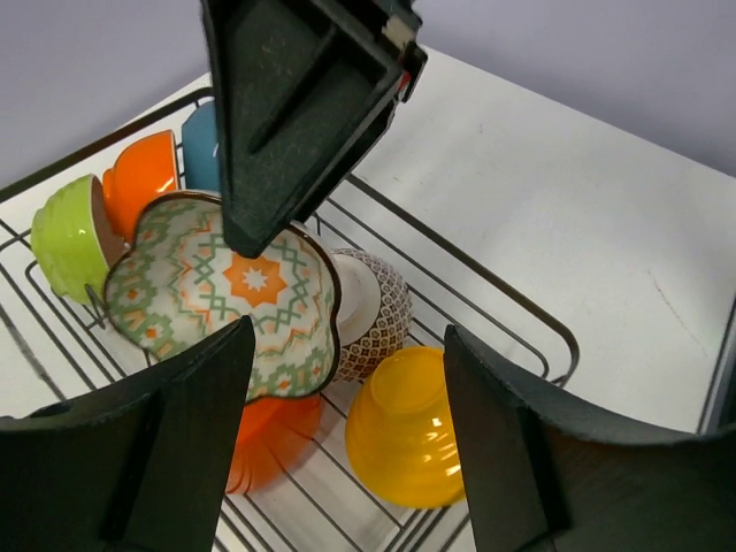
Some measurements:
Relative to the camera, the upturned yellow bowl seen at (408, 428) sits at a depth of 0.28 m.
The distance separating the red-orange bowl seen at (271, 431) and the upturned yellow bowl seen at (408, 428) is roughly 0.09 m.
Along the camera's viewing axis, the grey-brown patterned bowl seen at (386, 308) is 0.34 m out.
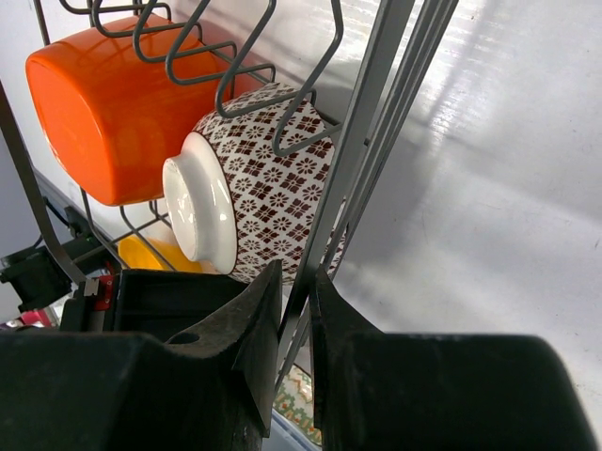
Relative to the camera, the red-orange bowl seen at (113, 103) sits at a depth of 0.18 m.
The distance separating point (87, 75) and point (143, 156) is roughly 0.05 m.
Along the camera's viewing axis, point (87, 75) is 0.18 m out.
